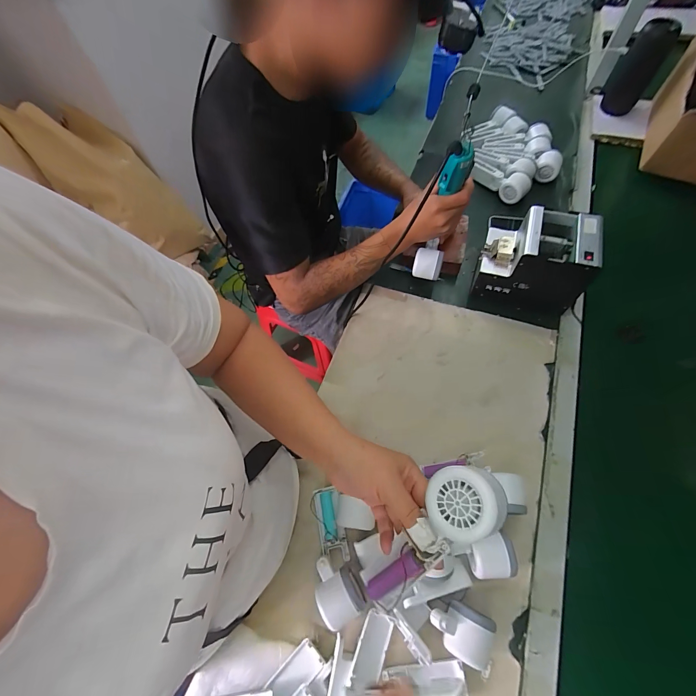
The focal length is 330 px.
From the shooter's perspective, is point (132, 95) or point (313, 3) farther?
point (132, 95)

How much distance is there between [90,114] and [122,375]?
149.3 centimetres

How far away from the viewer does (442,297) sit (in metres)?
0.717

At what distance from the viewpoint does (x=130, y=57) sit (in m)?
1.026

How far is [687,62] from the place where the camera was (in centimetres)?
77.2

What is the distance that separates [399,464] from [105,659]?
22.8 cm

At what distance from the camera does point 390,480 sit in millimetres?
290

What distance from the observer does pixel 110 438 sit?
17.7 centimetres

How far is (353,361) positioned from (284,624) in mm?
415

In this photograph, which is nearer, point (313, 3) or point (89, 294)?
point (89, 294)

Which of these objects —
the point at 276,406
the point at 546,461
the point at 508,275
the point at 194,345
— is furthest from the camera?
the point at 508,275

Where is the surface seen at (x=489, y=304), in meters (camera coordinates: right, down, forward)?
(0.296, -0.091, 0.687)

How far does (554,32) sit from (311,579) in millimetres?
1719

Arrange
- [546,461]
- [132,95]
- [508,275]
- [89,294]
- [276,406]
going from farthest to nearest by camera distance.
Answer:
1. [132,95]
2. [508,275]
3. [546,461]
4. [276,406]
5. [89,294]

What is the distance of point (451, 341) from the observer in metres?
0.651

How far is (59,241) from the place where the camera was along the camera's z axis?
0.170m

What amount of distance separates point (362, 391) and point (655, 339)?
0.550 metres

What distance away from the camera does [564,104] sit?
96.0cm

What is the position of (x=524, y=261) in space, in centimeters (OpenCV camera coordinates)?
(30.7, -15.0, 57.0)

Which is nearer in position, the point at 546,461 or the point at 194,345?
the point at 194,345

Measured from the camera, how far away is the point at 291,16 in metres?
0.581

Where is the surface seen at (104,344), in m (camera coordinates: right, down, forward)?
(-0.136, -0.002, 0.183)

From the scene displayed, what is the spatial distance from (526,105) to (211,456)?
1.276 metres
